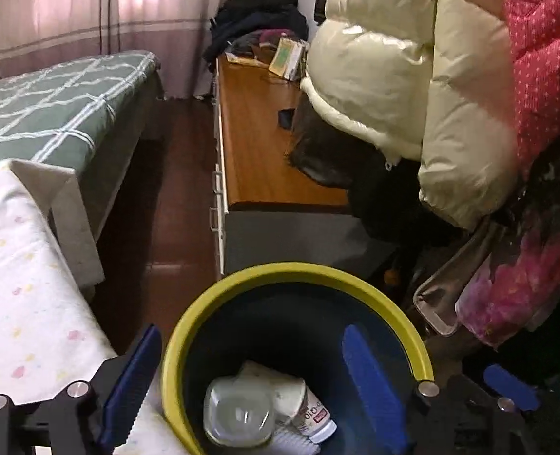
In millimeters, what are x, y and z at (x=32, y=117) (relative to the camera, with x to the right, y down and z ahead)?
(-908, -448, 784)

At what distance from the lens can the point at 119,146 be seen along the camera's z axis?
1096mm

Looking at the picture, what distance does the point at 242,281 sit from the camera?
273 millimetres

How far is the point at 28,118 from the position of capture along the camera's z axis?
0.778 meters

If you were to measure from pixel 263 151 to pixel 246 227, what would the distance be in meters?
0.240

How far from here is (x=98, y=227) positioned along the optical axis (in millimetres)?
885

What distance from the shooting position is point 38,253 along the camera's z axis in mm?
191

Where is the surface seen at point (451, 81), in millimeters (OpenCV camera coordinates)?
(153, -130, 209)

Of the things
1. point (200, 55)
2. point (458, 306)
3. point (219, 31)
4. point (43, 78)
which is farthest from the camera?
point (200, 55)

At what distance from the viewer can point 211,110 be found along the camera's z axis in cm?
243.5

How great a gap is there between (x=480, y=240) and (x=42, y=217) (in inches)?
18.72

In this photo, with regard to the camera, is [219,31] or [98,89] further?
[219,31]

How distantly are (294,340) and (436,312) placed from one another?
19.0 cm

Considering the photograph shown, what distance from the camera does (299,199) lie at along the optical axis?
0.612m

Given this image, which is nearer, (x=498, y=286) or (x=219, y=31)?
(x=498, y=286)

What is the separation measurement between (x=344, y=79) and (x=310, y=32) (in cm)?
195.9

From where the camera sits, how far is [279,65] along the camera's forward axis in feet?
4.647

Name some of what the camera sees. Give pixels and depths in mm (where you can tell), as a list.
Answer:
- clear plastic container (239, 412)
- paper cup (291, 391): 331 mm
- wooden dresser (261, 147): 761 mm
